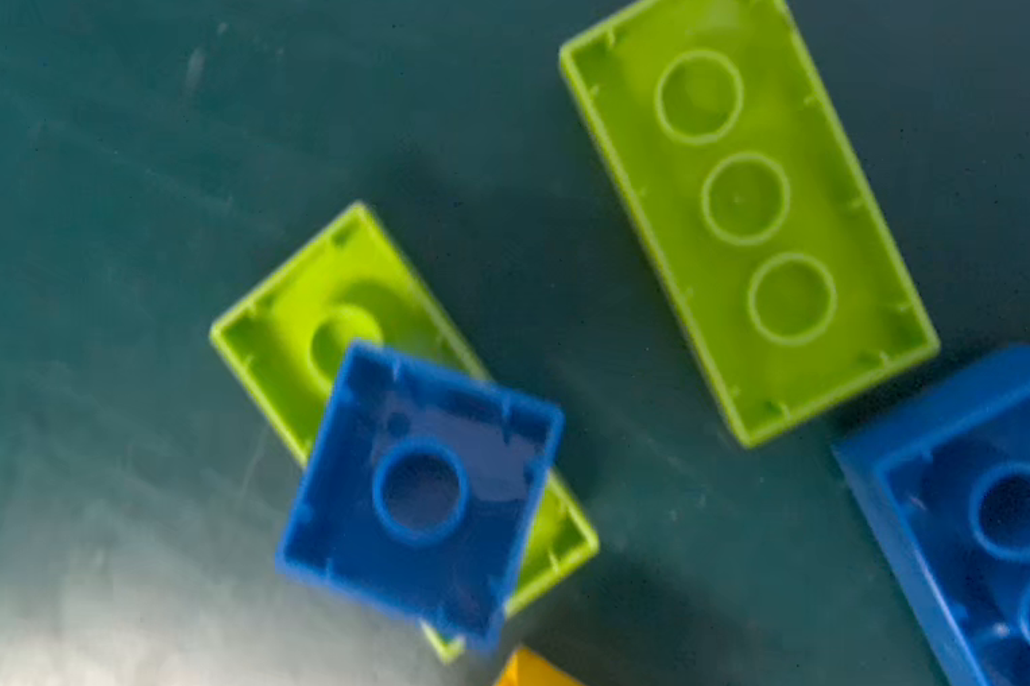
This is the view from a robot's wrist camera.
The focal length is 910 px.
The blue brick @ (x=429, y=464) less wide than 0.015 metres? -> no
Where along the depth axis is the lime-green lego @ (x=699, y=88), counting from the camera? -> Looks like 13.7 centimetres.
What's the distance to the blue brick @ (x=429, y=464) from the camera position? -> 12.8 centimetres or so.
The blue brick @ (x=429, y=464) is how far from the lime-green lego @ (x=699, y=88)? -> Roughly 6.7 centimetres in a straight line.
